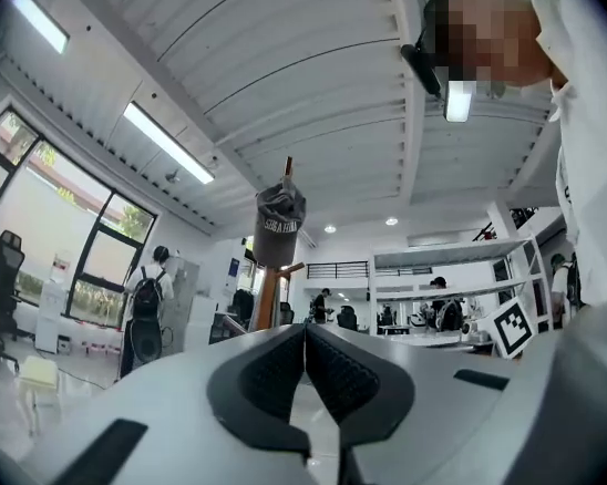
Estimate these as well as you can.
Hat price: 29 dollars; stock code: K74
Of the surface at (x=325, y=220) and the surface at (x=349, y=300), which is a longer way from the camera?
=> surface at (x=349, y=300)
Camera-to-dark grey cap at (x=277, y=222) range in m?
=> 0.41
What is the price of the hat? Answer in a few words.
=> 29 dollars
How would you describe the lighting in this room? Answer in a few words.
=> Bright, with daylight and ceiling lights
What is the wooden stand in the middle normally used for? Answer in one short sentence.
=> It is used for hanging up things like hats and coats.
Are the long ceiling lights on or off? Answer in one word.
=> On
